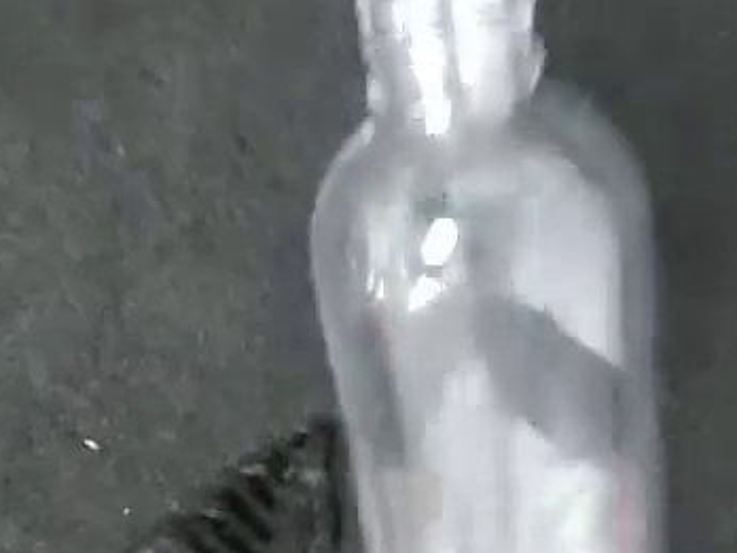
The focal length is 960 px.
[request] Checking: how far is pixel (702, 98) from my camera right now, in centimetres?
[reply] 13.2 cm
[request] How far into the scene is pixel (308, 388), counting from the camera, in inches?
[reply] 6.0 in
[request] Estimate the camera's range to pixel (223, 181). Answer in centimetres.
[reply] 14.2 cm
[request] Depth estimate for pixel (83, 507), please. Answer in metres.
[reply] 0.164 m
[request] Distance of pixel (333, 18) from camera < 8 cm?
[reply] no
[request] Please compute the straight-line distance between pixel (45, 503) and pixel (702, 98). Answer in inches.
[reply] 4.8 in
